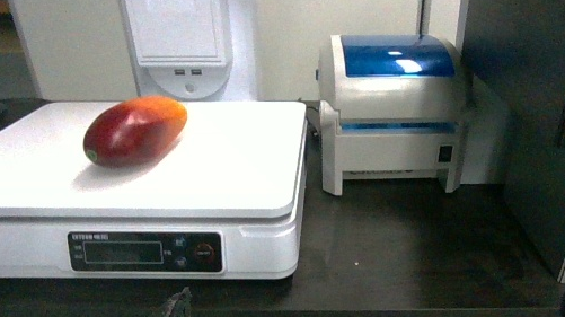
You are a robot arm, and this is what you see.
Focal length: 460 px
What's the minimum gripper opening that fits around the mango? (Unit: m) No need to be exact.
around 0.07 meters
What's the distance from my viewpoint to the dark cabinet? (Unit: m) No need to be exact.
around 0.29 meters
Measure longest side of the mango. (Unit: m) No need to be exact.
around 0.09 meters
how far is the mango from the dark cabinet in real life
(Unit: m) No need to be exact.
around 0.34 meters
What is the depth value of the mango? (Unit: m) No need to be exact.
around 0.40 meters
